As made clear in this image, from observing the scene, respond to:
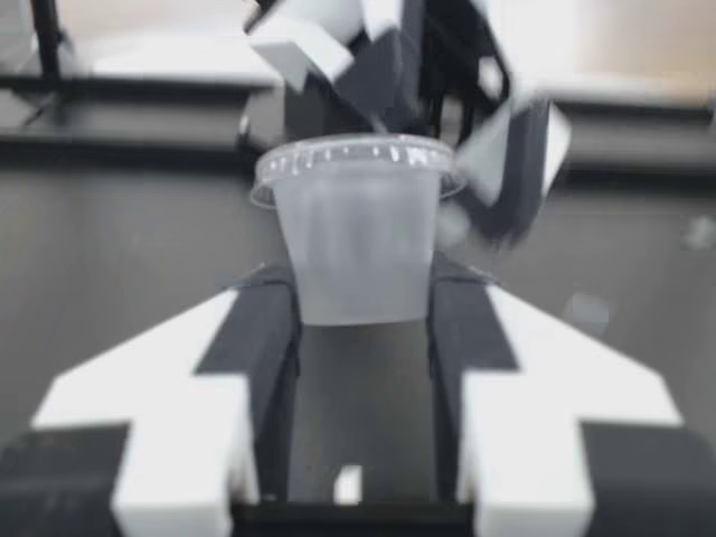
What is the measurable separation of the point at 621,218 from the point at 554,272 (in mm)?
114

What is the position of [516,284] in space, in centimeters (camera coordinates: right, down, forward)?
(10.6, 0.4, 46.9)

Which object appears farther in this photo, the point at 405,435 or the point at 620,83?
the point at 620,83

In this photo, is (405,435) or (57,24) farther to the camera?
(57,24)

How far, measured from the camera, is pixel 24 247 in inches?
18.61

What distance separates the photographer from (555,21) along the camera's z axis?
0.826 metres

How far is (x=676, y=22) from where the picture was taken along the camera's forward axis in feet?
2.657

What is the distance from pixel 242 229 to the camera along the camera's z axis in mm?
511

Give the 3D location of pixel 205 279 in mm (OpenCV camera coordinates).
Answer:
(-94, 0, 451)

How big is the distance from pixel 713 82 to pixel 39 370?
0.799m

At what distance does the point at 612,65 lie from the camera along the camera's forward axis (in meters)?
0.841

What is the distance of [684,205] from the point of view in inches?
23.36

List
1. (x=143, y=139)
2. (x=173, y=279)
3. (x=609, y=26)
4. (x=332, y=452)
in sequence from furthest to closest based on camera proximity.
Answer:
(x=609, y=26) → (x=143, y=139) → (x=173, y=279) → (x=332, y=452)

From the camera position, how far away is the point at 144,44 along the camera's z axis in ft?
2.596

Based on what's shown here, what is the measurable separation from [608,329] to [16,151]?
0.493m

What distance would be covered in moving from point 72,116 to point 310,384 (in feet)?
1.480

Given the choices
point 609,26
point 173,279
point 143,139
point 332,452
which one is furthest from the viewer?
point 609,26

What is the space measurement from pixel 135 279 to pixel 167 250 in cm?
4.1

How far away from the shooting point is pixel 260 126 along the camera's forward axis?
0.585 meters

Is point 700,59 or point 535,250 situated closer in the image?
point 535,250

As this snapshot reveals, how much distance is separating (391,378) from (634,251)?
24.4 cm

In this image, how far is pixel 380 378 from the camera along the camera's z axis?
0.379 metres

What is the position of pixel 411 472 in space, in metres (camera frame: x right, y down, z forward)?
(0.026, 0.088, 0.324)
